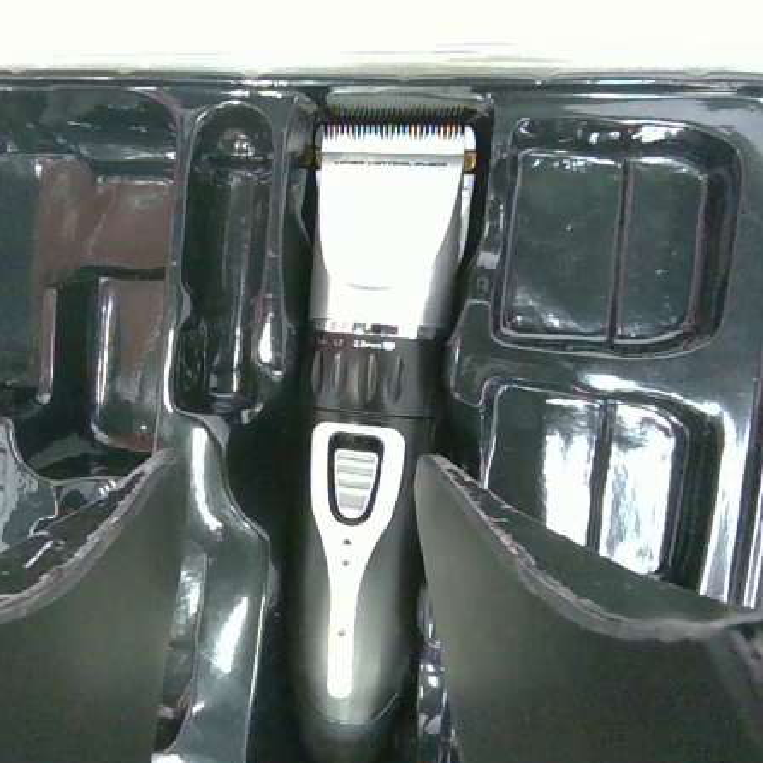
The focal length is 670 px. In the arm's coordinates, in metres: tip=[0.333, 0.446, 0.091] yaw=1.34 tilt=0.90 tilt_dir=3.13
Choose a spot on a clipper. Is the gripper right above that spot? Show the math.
Clipper: pixel (396, 182)
Where the gripper would land: (324, 460)
Offset right in the image ~ 0.018 m
Offset up in the image ~ 0.072 m
Image right, in the arm's axes = (cos(yaw), sin(yaw)) = (cos(1.34), sin(1.34)) = (0.229, 0.973)
Image up, in the arm's axes = (-sin(yaw), cos(yaw)) = (-0.973, 0.229)
Move = offset right * image right + offset up * image up = 0.018 * (0.229, 0.973) + 0.072 * (-0.973, 0.229) = (-0.066, 0.034) m
Target = tip + move = (0.333, 0.446) + (-0.066, 0.034) = (0.267, 0.480) m
Length of the move = sqrt((-0.066)**2 + 0.034**2) = 0.074 m
Lined up (within 0.02 m)? 0.074 >= 0.02, so no
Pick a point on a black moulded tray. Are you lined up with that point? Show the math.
Black moulded tray: pixel (72, 254)
Where the gripper would land: (324, 460)
Offset right in the image ~ -0.098 m
Offset up in the image ~ 0.065 m
Image right, in the arm's axes = (cos(yaw), sin(yaw)) = (cos(1.34), sin(1.34)) = (0.229, 0.973)
Image up, in the arm's axes = (-sin(yaw), cos(yaw)) = (-0.973, 0.229)
Move = offset right * image right + offset up * image up = -0.098 * (0.229, 0.973) + 0.065 * (-0.973, 0.229) = (-0.086, -0.080) m
Target = tip + move = (0.333, 0.446) + (-0.086, -0.080) = (0.247, 0.366) m
Length of the move = sqrt((-0.086)**2 + (-0.080)**2) = 0.117 m
Lined up (within 0.02 m)? 0.117 >= 0.02, so no
